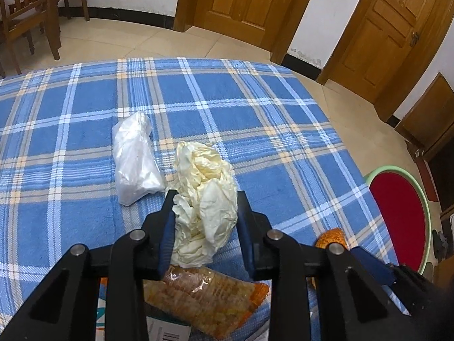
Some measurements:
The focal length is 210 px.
In the real world, how wide is the white tissue near (205,208) (mm)? Digits only.
Answer: 30
